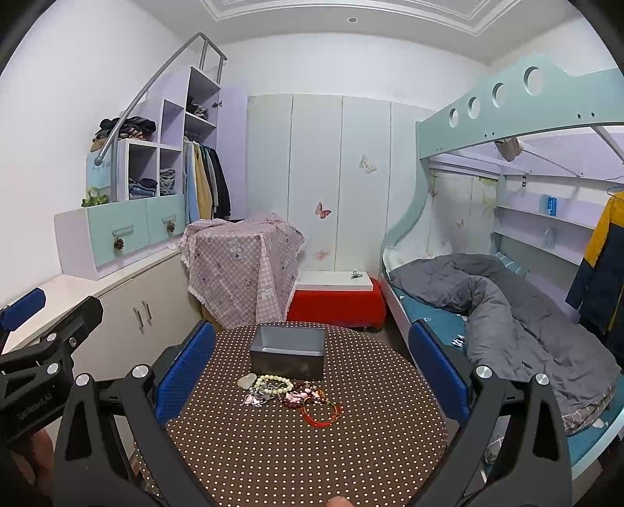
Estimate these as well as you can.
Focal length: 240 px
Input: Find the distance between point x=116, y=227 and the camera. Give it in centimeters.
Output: 76.7cm
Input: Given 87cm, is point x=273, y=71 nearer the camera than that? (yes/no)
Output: No
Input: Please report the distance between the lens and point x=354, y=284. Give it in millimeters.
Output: 1690mm
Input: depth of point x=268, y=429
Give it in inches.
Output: 12.0in
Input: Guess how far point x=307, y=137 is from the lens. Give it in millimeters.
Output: 1710mm
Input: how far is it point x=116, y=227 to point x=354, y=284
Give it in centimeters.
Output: 149.5cm
